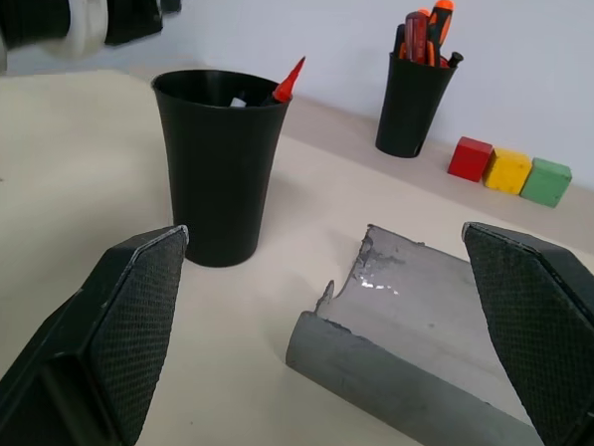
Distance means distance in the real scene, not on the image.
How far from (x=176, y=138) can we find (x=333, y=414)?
16.5cm

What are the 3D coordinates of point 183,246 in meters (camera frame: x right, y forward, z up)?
(-0.029, 0.101, -0.006)

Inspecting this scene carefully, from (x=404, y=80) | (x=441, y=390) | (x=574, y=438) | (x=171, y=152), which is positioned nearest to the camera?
(x=574, y=438)

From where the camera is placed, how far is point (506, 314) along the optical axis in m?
0.083

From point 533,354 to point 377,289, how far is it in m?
0.196

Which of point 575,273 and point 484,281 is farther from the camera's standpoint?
point 484,281

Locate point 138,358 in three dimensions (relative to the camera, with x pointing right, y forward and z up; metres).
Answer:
(-0.029, 0.071, -0.025)

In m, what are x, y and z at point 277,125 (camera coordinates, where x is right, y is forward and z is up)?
(-0.012, 0.229, 0.057)

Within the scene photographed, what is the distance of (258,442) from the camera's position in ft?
0.559

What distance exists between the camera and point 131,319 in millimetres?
68

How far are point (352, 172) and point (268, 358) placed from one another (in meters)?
0.277

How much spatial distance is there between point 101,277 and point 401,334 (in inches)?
8.00

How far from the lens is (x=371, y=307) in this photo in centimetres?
25.3

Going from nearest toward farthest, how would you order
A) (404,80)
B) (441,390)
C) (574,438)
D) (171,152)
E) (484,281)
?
(574,438), (484,281), (441,390), (171,152), (404,80)

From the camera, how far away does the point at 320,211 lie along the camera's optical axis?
1.152 ft

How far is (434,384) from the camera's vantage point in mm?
173

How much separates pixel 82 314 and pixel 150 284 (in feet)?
0.059

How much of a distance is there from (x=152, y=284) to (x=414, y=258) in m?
0.212

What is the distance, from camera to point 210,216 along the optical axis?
24.3 centimetres

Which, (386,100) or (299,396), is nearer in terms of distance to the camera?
(299,396)

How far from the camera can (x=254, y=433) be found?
0.568ft

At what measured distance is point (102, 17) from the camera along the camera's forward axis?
151 mm

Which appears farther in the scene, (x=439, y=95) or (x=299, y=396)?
(x=439, y=95)
